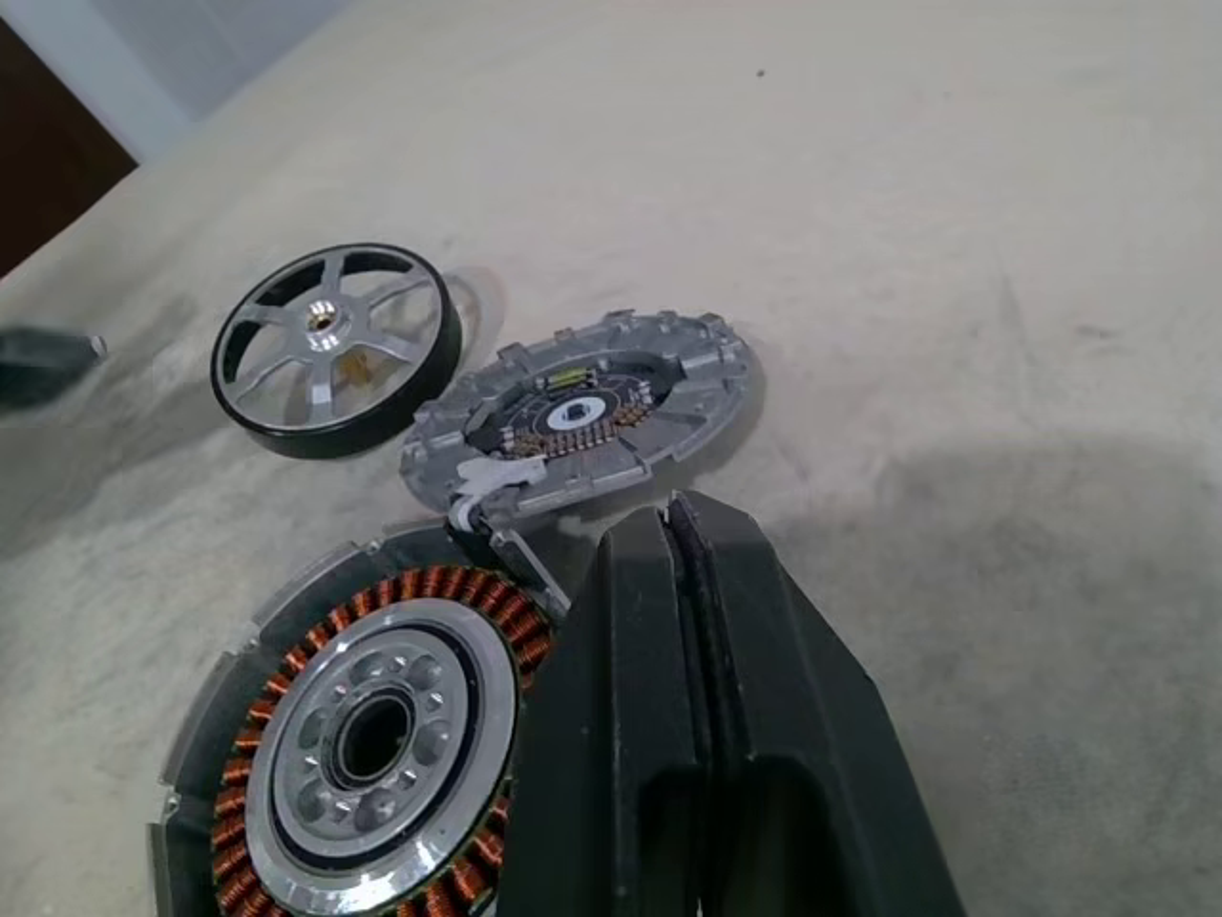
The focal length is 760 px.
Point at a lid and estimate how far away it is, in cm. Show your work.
Pixel: (583, 409)
Edges: (401, 470), (748, 358)
Size in the image = sqrt((748 - 401)^2 + (470 - 358)^2) = 365 px
Actual size: about 8.6 cm
Distance = focal length * actual size / size in the image = 760 * 8.6 / 365 = 17.9 cm
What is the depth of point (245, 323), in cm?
26.6
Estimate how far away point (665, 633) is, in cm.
6.8
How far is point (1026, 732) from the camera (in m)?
0.116
